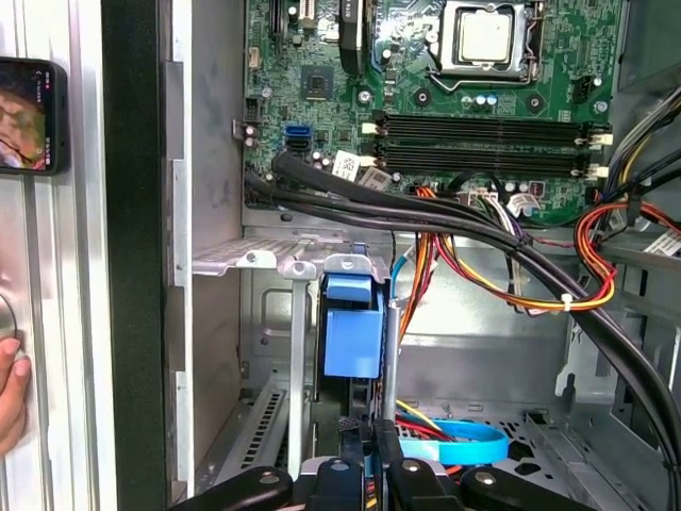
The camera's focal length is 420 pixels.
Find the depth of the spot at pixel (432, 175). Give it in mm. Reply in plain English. The camera is 292 mm from the spot at pixel (432, 175).
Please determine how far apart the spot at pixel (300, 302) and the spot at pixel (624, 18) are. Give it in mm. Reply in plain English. Roughly 293 mm.
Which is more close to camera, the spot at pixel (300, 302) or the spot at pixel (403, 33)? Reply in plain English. the spot at pixel (300, 302)
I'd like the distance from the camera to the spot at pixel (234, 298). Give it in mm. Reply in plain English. 305 mm from the camera.
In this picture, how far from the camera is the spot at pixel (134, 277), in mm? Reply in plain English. The camera is 145 mm from the spot at pixel (134, 277).
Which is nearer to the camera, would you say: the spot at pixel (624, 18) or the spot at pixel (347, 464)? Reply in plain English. That would be the spot at pixel (347, 464).
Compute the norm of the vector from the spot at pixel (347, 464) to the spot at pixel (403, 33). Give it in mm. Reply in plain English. Straight line: 270 mm.
